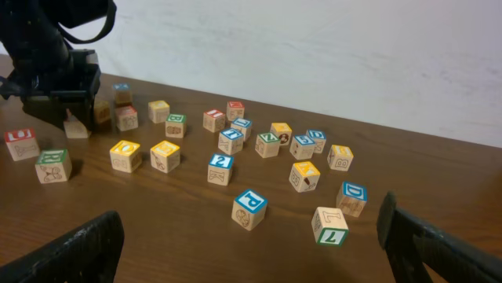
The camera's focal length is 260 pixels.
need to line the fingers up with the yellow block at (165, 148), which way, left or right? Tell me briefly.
The yellow block at (165, 148)? left.
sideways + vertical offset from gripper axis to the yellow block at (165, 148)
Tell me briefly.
Shift 12.0 centimetres left and 8.9 centimetres down.
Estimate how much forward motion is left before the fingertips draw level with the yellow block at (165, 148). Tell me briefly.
Roughly 25.0 centimetres ahead of the tips.
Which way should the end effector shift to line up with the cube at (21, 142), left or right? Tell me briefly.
Left.
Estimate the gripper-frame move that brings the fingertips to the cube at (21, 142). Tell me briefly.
It's 30.1 centimetres left, 7.0 centimetres down and 22.7 centimetres forward.
